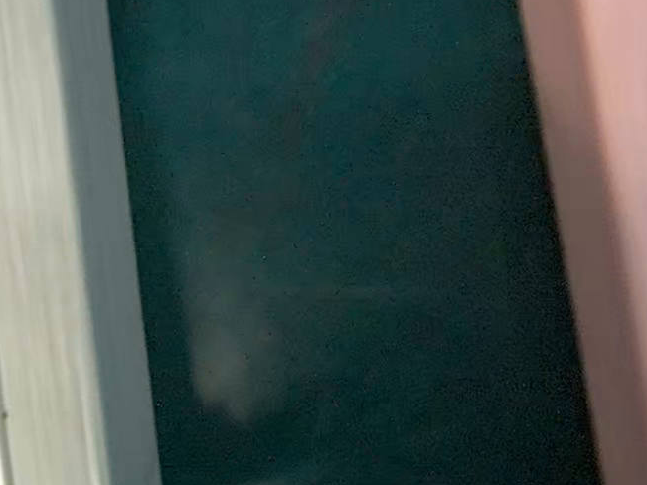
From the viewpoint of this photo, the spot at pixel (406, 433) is 10 cm away.
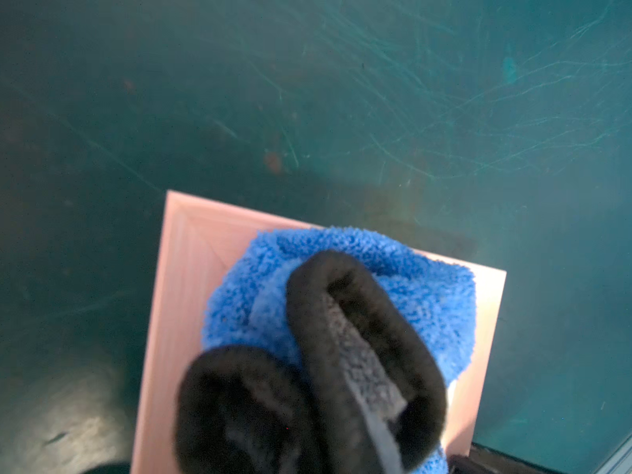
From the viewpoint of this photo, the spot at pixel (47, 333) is 7 cm away.
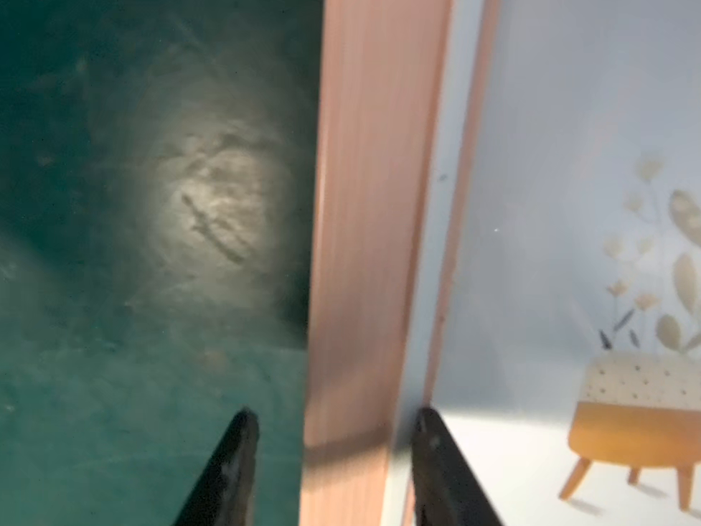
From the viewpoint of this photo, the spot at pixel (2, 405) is 13 cm away.
